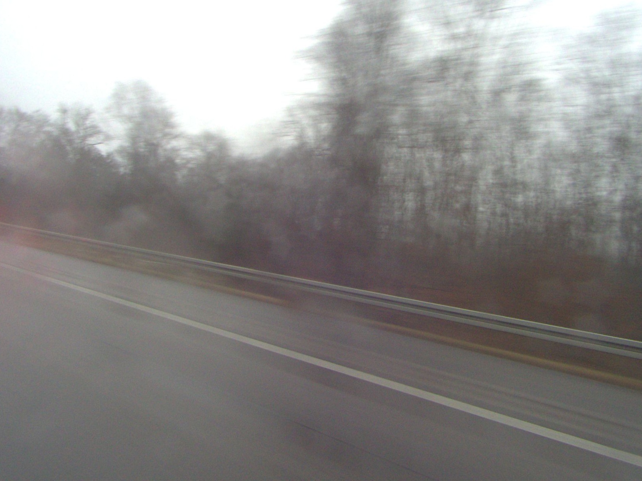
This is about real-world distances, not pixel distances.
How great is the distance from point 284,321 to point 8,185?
22.2 ft

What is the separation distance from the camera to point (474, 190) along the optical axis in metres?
24.6

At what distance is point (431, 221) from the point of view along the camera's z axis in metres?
22.3

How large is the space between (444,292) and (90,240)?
663 inches

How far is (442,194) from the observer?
75.2ft

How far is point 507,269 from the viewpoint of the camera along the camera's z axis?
64.6 feet

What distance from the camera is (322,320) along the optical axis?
905 centimetres

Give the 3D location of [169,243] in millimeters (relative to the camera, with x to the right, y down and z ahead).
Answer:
(-13195, 267, 34238)

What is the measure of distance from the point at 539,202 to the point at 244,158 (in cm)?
2042

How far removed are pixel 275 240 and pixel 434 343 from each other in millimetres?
18505

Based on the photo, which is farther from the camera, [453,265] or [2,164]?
[453,265]

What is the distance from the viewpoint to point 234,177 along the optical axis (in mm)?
24622

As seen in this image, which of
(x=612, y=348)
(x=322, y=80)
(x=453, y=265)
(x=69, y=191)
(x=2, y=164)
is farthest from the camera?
(x=69, y=191)

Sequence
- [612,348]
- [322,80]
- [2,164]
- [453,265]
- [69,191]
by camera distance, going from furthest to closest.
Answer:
[69,191] → [453,265] → [2,164] → [612,348] → [322,80]

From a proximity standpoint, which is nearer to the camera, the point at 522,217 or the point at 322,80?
the point at 322,80

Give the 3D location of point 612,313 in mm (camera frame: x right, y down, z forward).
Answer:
(13410, 3236, 18478)

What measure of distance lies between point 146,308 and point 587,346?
8485mm

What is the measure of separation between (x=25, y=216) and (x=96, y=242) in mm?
7488

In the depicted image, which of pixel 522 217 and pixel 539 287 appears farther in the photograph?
pixel 522 217

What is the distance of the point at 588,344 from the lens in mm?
7571

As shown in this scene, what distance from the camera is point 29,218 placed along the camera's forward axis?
29.7 feet

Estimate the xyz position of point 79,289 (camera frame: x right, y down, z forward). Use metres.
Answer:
(-5.38, 1.04, 8.66)

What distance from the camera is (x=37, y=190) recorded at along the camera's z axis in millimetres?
8991
